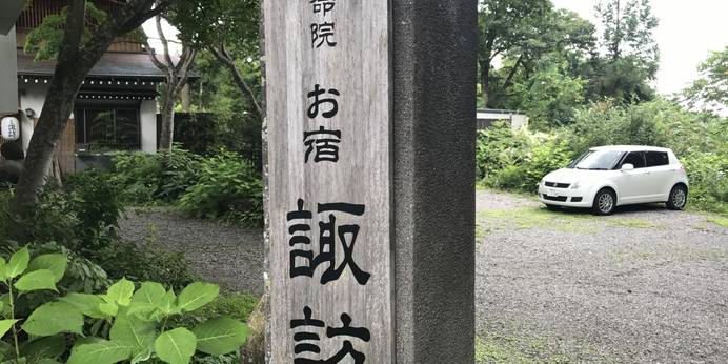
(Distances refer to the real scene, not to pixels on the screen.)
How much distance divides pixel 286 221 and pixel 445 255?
58 centimetres

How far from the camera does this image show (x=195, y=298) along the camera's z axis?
1501 mm

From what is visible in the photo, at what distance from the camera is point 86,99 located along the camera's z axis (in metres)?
15.1

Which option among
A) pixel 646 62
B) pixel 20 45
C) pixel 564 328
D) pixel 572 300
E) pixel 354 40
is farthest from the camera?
pixel 646 62

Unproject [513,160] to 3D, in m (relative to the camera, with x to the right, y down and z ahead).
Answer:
(4.31, -0.62, 16.77)

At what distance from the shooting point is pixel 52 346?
159 cm

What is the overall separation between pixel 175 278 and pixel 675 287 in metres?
5.39

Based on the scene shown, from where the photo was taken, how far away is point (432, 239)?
2014mm

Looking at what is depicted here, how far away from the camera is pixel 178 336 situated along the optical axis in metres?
1.39

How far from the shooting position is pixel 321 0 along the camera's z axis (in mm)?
2012

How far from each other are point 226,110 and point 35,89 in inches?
198

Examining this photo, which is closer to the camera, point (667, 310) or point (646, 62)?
point (667, 310)

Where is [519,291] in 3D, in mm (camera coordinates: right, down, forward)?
(1692, 1199, 6363)

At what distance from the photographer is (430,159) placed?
6.51 ft

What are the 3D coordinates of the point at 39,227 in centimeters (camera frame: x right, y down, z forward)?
(-222, 31, 398)

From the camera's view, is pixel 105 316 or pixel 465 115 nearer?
pixel 105 316

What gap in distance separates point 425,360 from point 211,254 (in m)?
6.72

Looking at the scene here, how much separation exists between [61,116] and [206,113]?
11446mm

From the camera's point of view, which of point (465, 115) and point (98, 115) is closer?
point (465, 115)

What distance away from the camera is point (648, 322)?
5.29 m

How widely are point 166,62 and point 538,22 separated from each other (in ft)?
66.6

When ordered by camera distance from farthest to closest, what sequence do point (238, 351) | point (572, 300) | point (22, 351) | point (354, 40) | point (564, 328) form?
point (572, 300) → point (564, 328) → point (238, 351) → point (354, 40) → point (22, 351)

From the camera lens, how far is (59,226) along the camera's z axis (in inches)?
165
